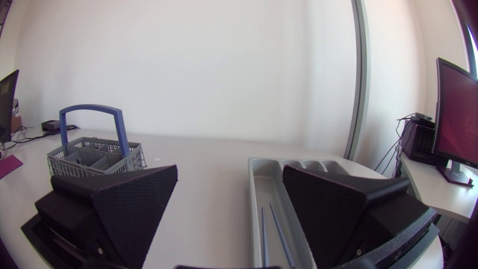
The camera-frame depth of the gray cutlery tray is 0.404 metres.
